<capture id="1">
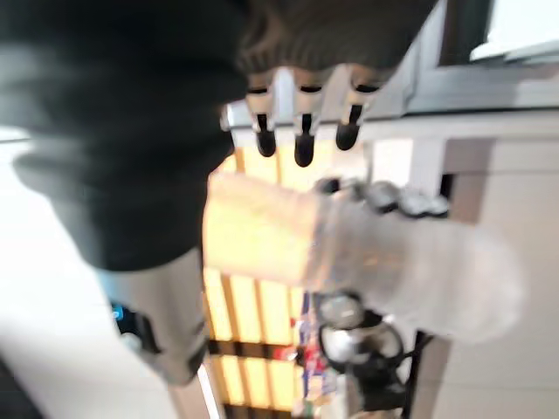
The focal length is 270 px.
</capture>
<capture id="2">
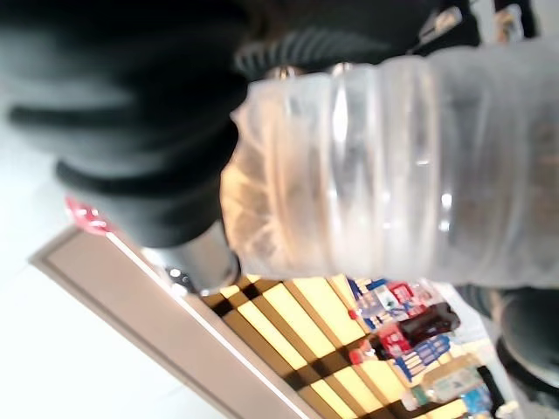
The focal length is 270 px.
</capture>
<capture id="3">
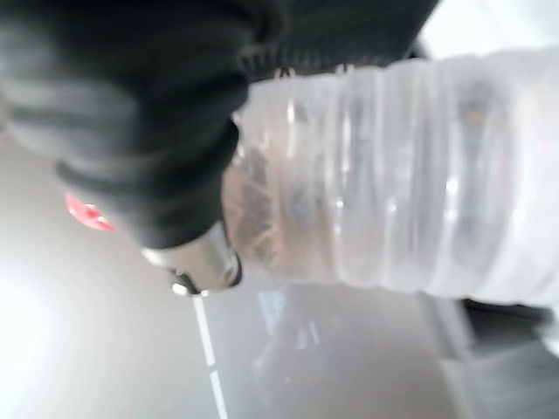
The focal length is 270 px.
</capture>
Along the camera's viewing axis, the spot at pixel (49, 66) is 1.7 in out.
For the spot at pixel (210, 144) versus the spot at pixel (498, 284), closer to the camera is the spot at pixel (210, 144).
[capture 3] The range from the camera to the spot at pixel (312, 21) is 2.6 in.
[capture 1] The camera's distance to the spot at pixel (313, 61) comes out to 3.2 in.
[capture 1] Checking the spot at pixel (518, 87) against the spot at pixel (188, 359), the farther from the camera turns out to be the spot at pixel (518, 87).
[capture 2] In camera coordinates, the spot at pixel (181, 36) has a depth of 3.1 in.
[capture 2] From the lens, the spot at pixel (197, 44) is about 3.3 in away.
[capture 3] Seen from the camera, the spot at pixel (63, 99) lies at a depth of 1.9 in.
